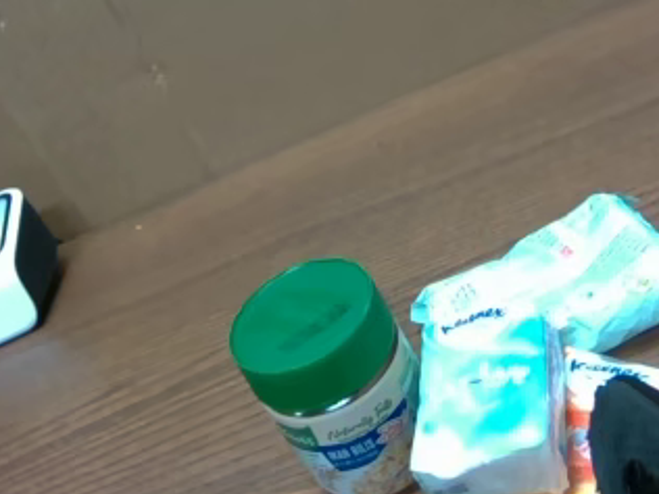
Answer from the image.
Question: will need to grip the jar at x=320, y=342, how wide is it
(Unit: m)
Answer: 0.062 m

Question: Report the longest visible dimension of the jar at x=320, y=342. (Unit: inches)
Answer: 3.9 in

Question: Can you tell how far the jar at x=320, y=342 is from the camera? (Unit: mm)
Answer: 257 mm

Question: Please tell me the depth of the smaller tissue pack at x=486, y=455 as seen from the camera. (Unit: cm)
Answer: 22.6 cm

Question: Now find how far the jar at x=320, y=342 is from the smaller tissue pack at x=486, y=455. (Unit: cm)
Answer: 6.9 cm

